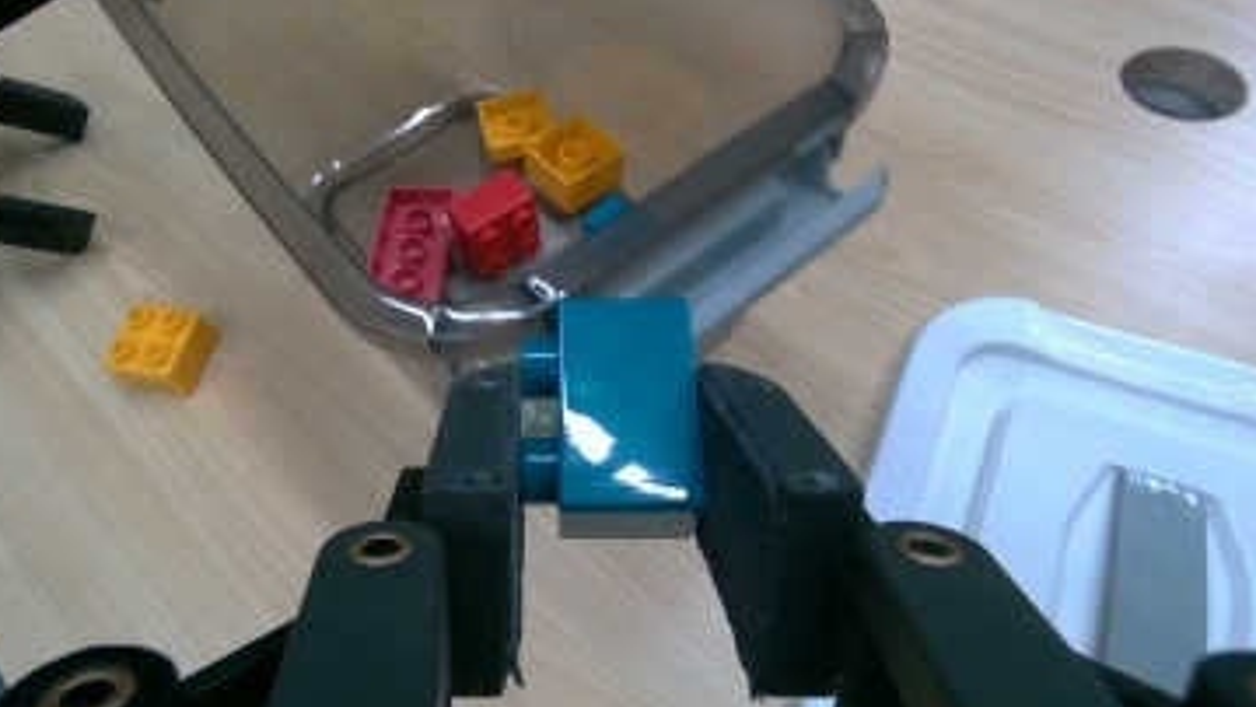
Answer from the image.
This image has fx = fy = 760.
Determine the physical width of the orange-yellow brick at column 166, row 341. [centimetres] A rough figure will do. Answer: 4 cm
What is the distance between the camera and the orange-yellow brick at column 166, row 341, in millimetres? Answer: The camera is 309 mm from the orange-yellow brick at column 166, row 341.
